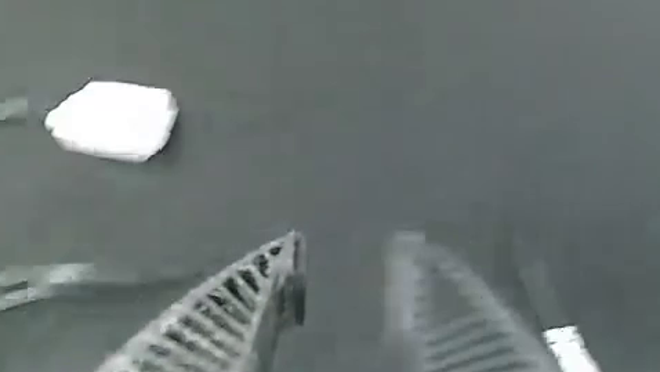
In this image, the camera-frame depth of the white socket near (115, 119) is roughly 13.1 inches.
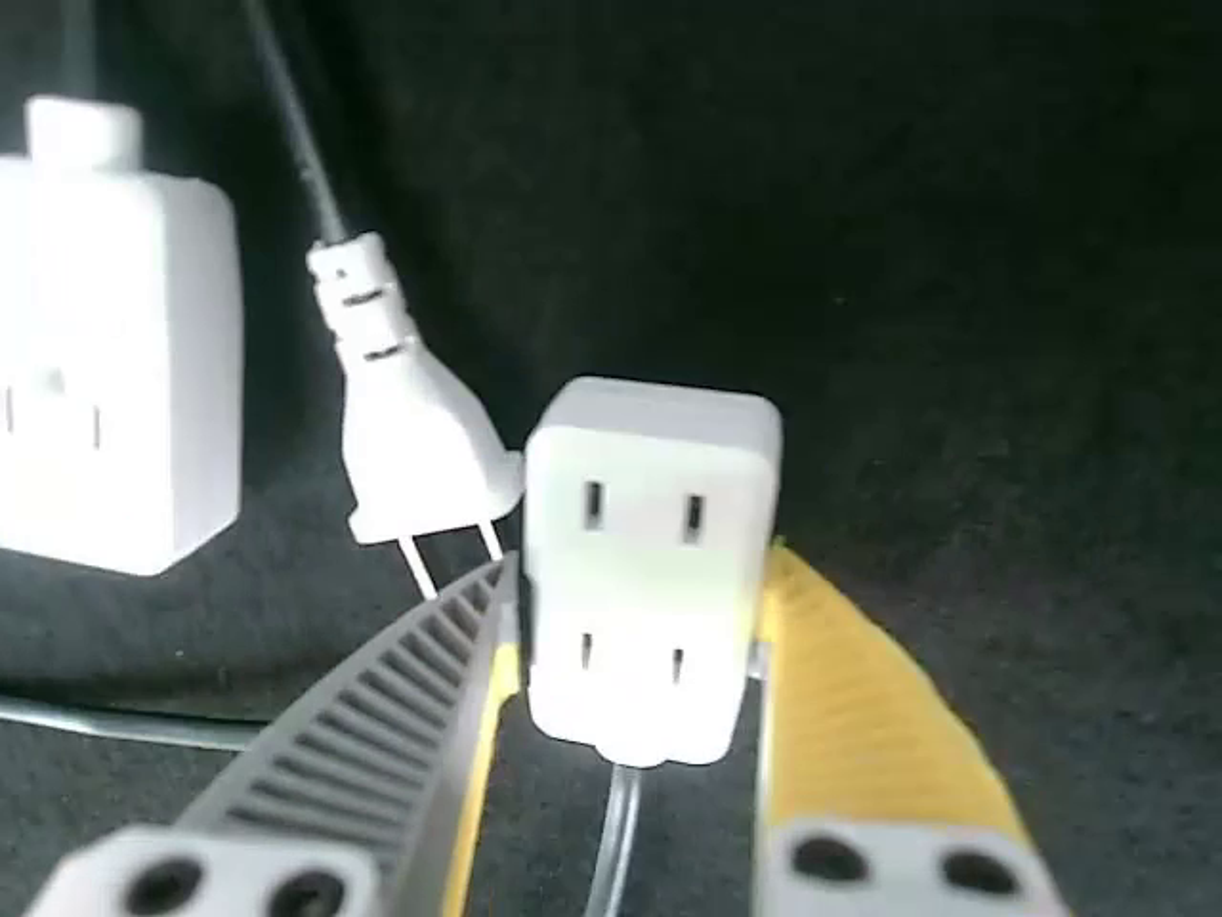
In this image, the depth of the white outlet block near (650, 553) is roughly 4.6 inches.
